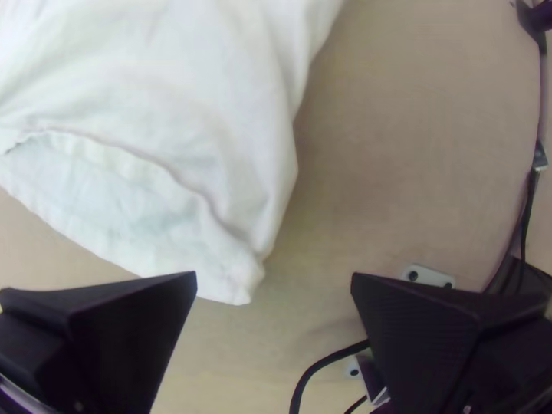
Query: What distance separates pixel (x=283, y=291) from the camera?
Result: 0.18 m.
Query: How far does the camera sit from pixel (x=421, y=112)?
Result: 0.15 m.
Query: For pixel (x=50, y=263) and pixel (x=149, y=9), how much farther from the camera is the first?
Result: 0.04 m.
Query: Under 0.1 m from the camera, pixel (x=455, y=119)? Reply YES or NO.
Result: NO.
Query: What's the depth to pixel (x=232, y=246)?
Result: 0.17 m.
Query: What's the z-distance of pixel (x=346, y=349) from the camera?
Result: 0.16 m.
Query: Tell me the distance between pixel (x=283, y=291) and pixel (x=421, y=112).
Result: 0.16 m.
